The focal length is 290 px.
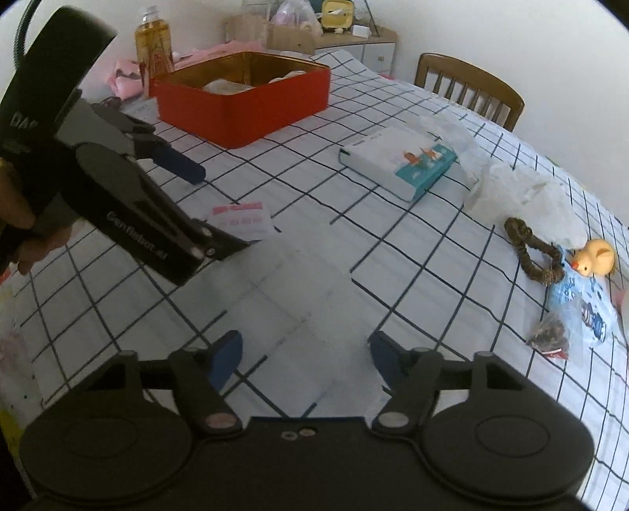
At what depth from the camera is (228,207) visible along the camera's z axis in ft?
0.770

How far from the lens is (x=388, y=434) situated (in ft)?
0.173

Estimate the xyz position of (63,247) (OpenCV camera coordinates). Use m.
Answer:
(-0.231, -0.020, 0.202)

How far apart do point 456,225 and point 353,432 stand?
0.795 feet

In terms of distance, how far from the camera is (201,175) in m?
0.244

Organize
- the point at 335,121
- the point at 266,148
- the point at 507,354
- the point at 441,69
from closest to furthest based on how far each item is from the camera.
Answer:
the point at 507,354, the point at 266,148, the point at 335,121, the point at 441,69

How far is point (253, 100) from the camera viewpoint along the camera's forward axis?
0.874ft

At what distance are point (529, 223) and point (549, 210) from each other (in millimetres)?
38

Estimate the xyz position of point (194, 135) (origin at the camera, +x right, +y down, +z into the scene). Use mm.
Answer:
(-141, -164, 315)

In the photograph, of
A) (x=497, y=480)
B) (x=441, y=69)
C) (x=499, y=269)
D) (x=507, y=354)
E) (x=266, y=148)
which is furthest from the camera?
(x=441, y=69)

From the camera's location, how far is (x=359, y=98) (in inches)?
16.48

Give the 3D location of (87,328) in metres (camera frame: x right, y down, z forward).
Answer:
(-0.158, 0.042, 0.161)

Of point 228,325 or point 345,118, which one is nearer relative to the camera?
point 228,325

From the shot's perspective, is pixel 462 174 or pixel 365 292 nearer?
pixel 365 292

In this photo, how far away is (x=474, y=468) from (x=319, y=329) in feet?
0.464

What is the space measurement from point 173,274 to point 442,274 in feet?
0.608

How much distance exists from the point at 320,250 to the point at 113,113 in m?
0.194

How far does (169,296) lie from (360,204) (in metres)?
0.173

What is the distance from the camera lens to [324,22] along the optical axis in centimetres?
75.9

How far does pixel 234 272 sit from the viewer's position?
0.650 ft

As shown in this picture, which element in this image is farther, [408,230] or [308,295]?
[408,230]

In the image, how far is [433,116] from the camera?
0.392m

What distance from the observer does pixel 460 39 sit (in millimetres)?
765
